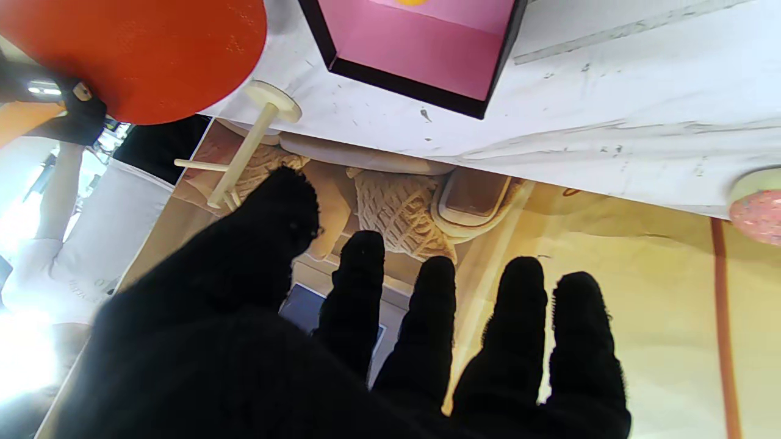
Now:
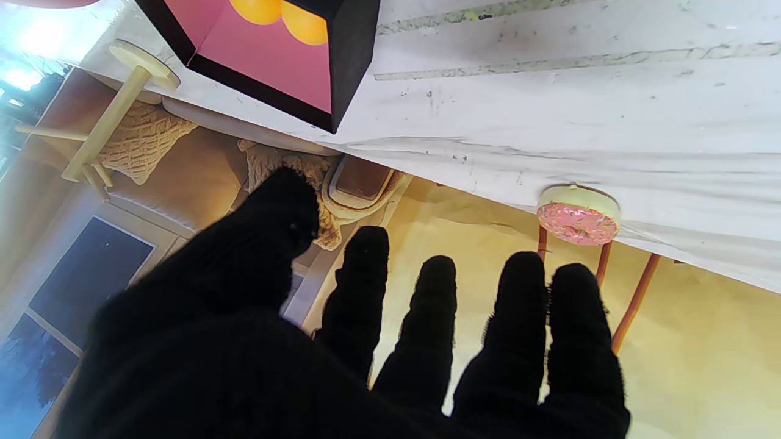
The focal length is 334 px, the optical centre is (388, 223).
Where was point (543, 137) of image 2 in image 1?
[754, 99]
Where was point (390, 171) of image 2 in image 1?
[507, 182]
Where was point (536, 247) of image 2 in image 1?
[711, 262]
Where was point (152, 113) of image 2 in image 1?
[272, 153]
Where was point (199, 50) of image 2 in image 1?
[340, 53]
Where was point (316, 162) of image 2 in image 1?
[424, 182]
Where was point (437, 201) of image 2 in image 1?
[567, 212]
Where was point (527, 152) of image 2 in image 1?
[721, 126]
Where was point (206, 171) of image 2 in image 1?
[318, 199]
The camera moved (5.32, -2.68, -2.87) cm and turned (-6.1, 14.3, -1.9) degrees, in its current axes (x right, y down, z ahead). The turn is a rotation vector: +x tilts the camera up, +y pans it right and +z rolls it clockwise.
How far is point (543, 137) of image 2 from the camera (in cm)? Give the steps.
Match in image 1: (754, 99)
Lens distortion: too large to triangulate
Depth by eye ~ 29.4 cm
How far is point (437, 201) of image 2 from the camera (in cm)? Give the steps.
Match in image 1: (567, 212)
Lens distortion: small
Corrected for the turn = (567, 212) rotated by (6.1, -14.3, 1.9) degrees = (472, 183)
Parallax in x = 472 - 437 = 35 px
Pixels from centre = 472 - 388 = 84 px
Depth = (focal length * move right - pixels from centre * move ahead) / parallax = (334 * 5.32 - 84 * (-2.87)) / 35 = (1776.88 - (-241.08)) / 35 = 2017.96 / 35 = 57.7 cm
